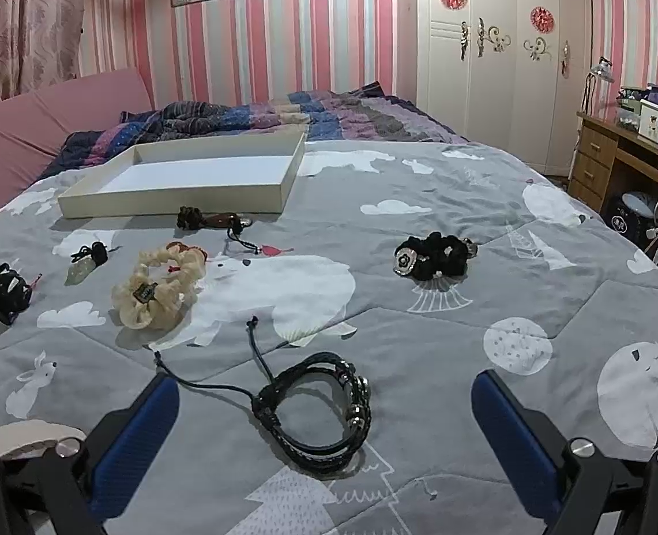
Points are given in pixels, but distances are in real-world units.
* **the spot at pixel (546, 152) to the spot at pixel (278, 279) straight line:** 3057 mm.
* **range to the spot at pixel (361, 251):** 325 mm.
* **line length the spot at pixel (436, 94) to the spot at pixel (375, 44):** 801 mm.
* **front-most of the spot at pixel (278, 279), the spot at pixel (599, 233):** The spot at pixel (278, 279).
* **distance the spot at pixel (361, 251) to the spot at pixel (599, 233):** 318 mm.
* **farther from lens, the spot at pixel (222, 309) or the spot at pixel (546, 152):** The spot at pixel (546, 152).
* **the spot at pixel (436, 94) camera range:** 2259 mm.
